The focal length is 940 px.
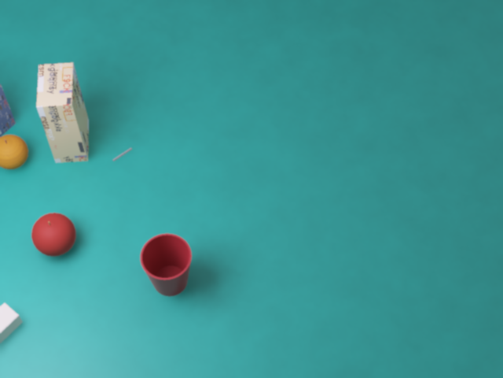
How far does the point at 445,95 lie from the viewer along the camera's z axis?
5.705 ft

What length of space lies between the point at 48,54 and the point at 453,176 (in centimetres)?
79.3

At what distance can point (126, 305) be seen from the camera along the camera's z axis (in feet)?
5.010

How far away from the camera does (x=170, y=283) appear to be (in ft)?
4.826

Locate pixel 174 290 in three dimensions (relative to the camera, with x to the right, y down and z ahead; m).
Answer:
(-0.123, 0.163, 1.509)

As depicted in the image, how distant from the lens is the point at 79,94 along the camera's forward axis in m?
1.618

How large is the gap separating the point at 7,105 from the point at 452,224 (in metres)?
0.804

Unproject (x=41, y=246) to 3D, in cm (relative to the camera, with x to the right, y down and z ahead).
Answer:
(-34.3, 9.4, 152.9)

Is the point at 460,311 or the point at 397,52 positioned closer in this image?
the point at 460,311

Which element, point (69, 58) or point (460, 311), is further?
point (69, 58)

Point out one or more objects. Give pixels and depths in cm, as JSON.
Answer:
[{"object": "cup", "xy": [167, 263], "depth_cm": 155.2}]

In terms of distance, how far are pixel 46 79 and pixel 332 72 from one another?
0.540 m

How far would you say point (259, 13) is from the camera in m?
1.841

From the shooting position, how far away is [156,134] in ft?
5.570

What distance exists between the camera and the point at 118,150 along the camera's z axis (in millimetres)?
1681

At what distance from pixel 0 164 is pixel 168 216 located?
0.308 meters

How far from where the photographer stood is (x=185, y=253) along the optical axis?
1.507 meters

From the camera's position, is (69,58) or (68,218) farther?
(69,58)
